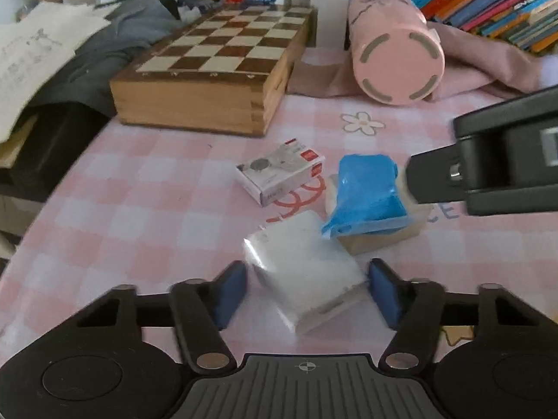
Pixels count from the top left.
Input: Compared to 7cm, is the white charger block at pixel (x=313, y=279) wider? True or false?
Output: false
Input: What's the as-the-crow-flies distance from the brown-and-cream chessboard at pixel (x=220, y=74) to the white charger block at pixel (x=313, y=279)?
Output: 17.5cm
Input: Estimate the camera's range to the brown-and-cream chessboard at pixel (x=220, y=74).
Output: 23.6cm
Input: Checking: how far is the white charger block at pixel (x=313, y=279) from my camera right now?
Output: 14.7cm
